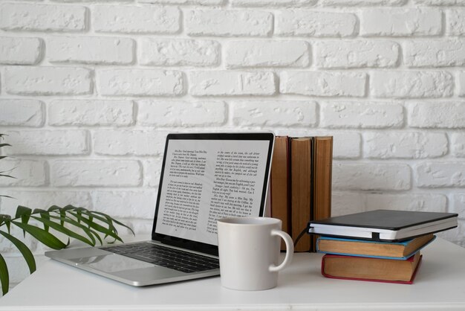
From where this photo was taken, how far away is the laptop keyboard? No need to be exact.
4 ft
Check whether the distance from the camera to the red book at pixel [371, 268] exceeds 5 ft.
Nope
Which is at less depth: the blue book at pixel [373, 246] or the laptop?
The blue book
How far is the red book at pixel [371, 268] to the laptop at pixel [188, 210]? No need to be exact.
1 ft
What's the camera depth reading for the surface at [16, 123]? No need to be exact.
5 ft
What depth does the camera see the surface at [316, 170] at? No need to be exact.
4 ft
Tell me the distance from the viewpoint to the surface at [193, 233]. No need to be exact.
4 ft
need distance the laptop keyboard at pixel [165, 257] to the blue book at pixel [373, 246]
No need to be exact.
1 ft
